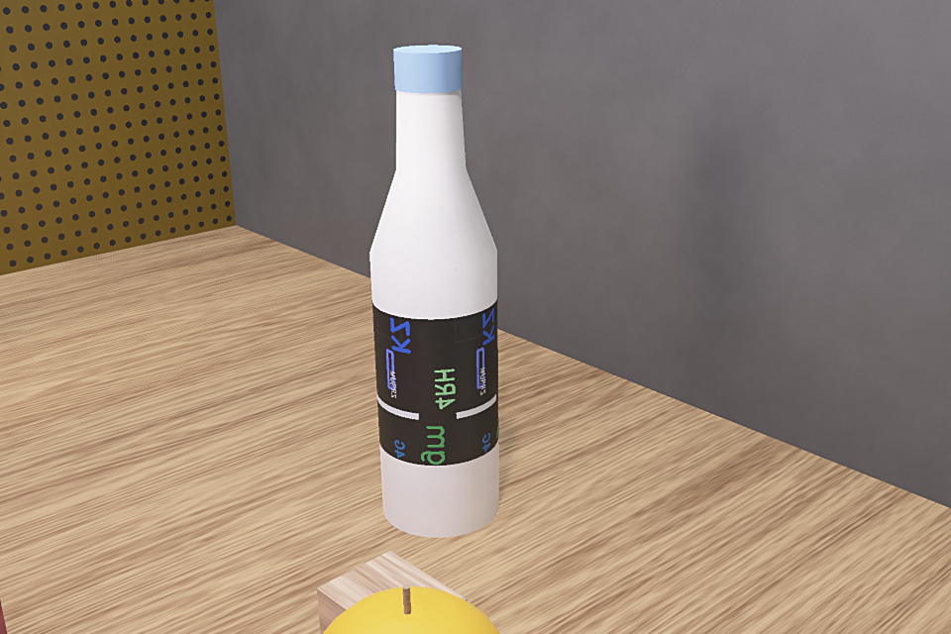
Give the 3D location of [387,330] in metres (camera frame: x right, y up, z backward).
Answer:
(-0.041, -0.006, -0.487)

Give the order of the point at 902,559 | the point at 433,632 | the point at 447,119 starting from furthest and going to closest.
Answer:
the point at 902,559 > the point at 447,119 > the point at 433,632

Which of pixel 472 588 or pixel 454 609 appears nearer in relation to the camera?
pixel 454 609

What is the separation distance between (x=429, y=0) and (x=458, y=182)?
320 millimetres

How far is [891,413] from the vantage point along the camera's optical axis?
1.797ft

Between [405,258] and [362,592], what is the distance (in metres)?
0.146

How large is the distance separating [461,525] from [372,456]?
0.320 feet

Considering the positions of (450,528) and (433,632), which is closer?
(433,632)

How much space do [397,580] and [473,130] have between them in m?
0.390

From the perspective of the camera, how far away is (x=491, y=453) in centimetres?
51.8

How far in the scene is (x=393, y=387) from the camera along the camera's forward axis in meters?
0.496

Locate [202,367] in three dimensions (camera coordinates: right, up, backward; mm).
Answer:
(-187, -34, -719)

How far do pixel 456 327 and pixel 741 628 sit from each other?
0.590 ft

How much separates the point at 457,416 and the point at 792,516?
0.180 meters

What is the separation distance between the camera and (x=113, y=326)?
79.5 centimetres

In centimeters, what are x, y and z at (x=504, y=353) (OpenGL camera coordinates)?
(2.0, -2.5, -73.5)

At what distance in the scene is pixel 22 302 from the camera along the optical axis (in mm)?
848

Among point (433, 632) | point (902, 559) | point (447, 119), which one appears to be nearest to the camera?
point (433, 632)

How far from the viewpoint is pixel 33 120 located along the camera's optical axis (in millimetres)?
899

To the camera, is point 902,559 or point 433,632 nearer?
point 433,632

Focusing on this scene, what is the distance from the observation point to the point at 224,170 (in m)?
1.031

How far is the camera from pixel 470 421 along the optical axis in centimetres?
49.9

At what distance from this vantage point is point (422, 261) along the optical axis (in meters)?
0.468
